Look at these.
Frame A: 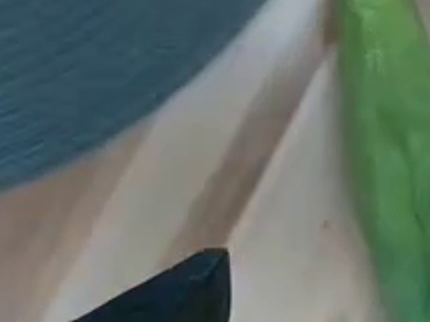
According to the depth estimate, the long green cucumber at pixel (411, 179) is 8.4 in from the camera.
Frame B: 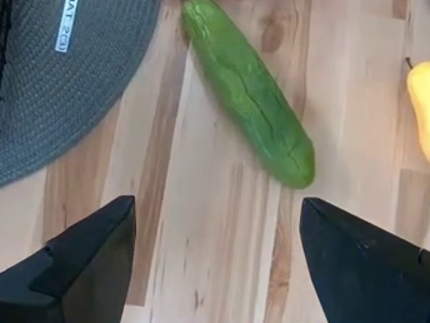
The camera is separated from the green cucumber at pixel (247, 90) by 11.1 in.
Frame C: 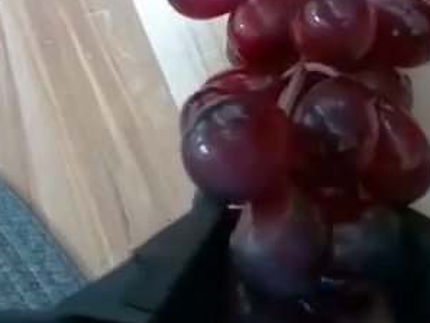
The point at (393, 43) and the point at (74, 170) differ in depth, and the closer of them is the point at (393, 43).
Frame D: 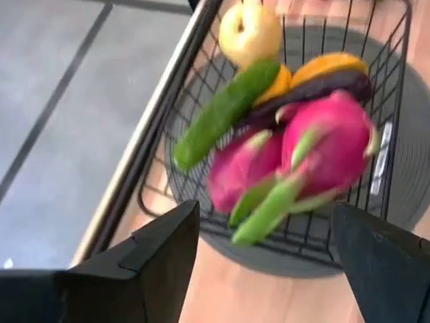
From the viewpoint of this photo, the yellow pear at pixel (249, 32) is 12.6 in away.
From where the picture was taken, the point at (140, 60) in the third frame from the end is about 12.1 in away.
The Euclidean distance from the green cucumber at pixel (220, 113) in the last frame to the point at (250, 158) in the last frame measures 2.3 in.
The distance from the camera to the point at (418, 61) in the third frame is 3.7 in.
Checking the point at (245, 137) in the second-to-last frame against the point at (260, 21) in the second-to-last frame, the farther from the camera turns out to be the point at (260, 21) in the second-to-last frame.
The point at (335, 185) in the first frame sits 9.6 in from the camera.
